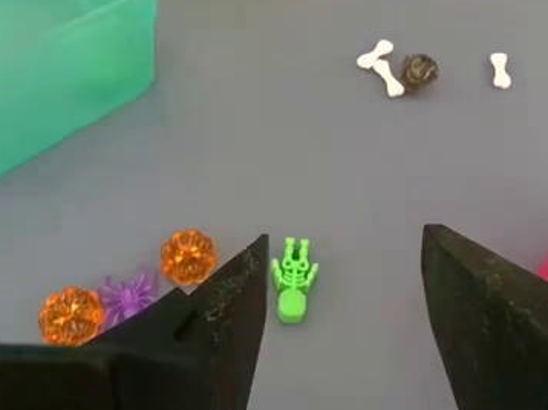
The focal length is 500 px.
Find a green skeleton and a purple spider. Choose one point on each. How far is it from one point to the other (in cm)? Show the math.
Green skeleton: at (294, 273), depth ≈ 20.4 cm
Purple spider: at (127, 297), depth ≈ 19.8 cm
Difference across the image ≈ 6.7 cm
Depth difference = 20.4 − 19.8 = 0.6 cm
Total distance = √(difference across the image² + depth difference²) = √(6.7² + 0.6²) = 6.7 cm
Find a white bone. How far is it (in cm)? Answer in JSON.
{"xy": [366, 60], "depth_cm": 28.2}
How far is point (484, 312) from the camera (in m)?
0.075
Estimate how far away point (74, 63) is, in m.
0.212
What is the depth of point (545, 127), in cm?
27.0
